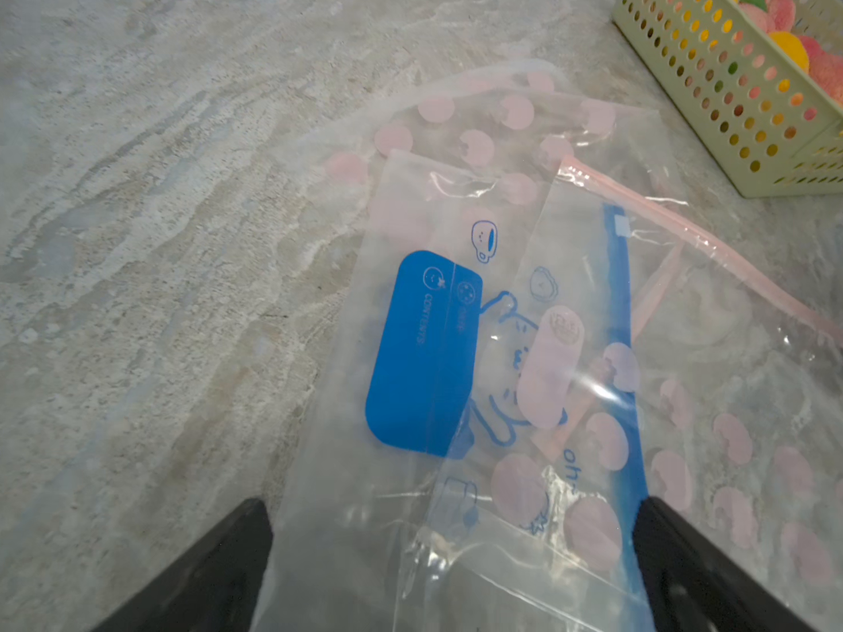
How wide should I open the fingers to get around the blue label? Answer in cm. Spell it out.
Five centimetres.
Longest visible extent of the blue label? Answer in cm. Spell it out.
Nine centimetres.
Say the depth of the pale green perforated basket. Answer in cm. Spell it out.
Thirty-five centimetres.
